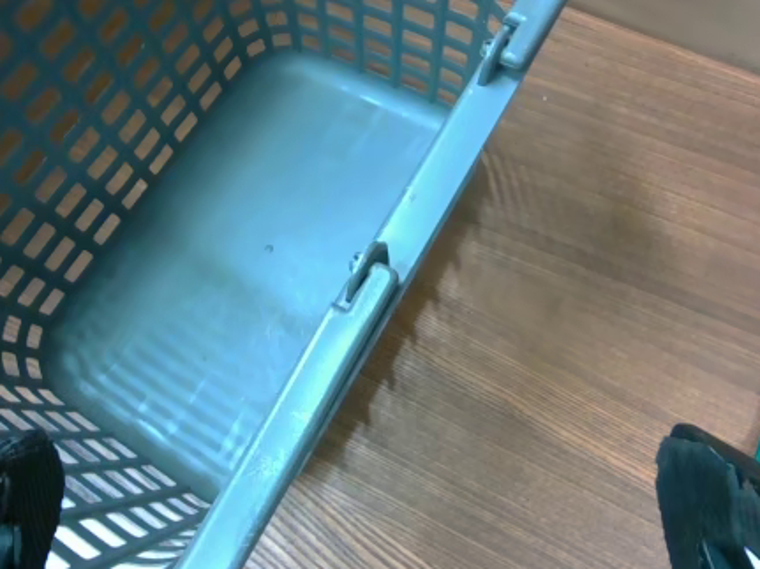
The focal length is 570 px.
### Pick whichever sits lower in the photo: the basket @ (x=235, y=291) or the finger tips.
The finger tips

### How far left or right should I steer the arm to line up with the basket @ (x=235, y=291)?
Left: 9.9 cm

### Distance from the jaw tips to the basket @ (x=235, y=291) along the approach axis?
32.3 cm

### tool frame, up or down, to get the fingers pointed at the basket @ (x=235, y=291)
Down

